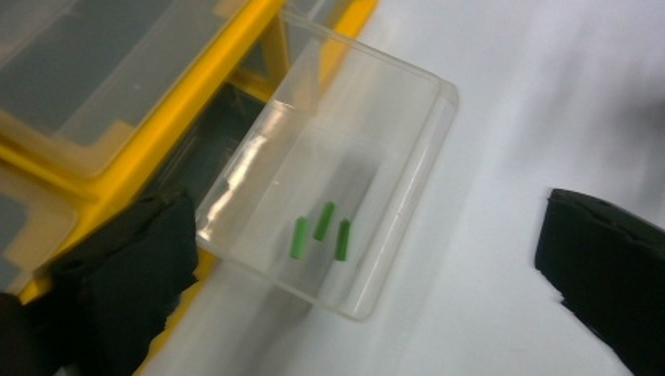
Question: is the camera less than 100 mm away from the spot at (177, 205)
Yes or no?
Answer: Yes

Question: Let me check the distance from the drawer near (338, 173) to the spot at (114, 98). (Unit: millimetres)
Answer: 164 mm

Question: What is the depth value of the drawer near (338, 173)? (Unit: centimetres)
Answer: 25.8 cm

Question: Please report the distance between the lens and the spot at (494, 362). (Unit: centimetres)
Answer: 21.8 cm

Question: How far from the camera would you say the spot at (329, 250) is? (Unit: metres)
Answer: 0.238 m

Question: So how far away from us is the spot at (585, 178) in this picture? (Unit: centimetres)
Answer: 26.4 cm

